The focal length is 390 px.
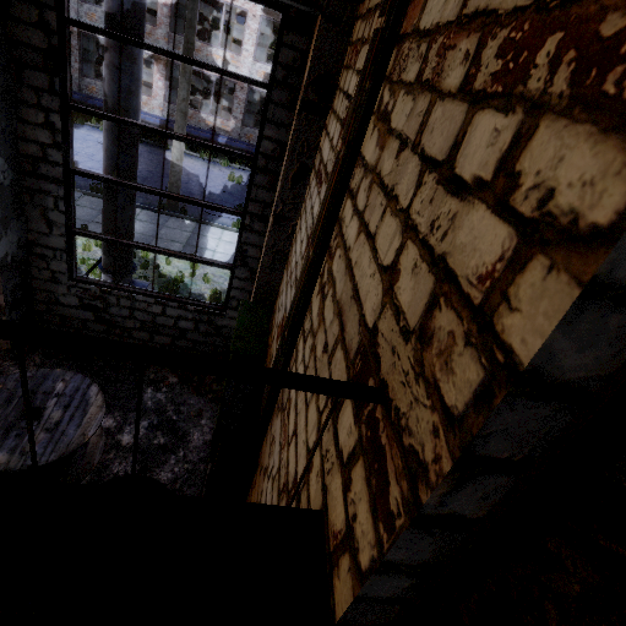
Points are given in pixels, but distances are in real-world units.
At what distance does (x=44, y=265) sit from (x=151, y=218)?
304 inches

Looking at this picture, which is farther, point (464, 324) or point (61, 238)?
point (61, 238)

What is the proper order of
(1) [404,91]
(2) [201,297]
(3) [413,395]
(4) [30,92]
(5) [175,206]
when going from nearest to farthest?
(3) [413,395] → (1) [404,91] → (4) [30,92] → (2) [201,297] → (5) [175,206]

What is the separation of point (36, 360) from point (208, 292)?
193 inches

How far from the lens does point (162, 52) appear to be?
214 inches

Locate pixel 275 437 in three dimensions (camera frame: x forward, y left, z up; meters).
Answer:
(3.77, 0.35, -1.18)

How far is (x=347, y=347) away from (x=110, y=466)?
19.0 ft

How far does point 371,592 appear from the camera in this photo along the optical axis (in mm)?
1350

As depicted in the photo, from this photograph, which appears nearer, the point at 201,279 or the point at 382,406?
the point at 382,406

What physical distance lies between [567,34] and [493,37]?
42 centimetres

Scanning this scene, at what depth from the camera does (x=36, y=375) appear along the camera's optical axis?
546 cm

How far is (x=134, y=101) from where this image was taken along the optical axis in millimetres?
6712

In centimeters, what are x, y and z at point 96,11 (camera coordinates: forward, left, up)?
(2037, 1128, 1573)

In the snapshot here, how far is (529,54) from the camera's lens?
100cm

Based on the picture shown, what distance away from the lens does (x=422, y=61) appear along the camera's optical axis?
1.84m

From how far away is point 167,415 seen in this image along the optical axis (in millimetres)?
7184

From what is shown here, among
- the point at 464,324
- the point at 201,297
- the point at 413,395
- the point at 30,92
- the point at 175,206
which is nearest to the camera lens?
the point at 464,324

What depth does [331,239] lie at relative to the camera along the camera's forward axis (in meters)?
3.12

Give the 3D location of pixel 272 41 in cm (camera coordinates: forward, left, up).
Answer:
(4355, 451, 3071)

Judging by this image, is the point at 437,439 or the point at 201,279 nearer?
the point at 437,439

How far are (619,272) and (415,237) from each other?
2.78ft

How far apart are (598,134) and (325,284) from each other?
2.30 meters

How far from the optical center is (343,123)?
3754 millimetres
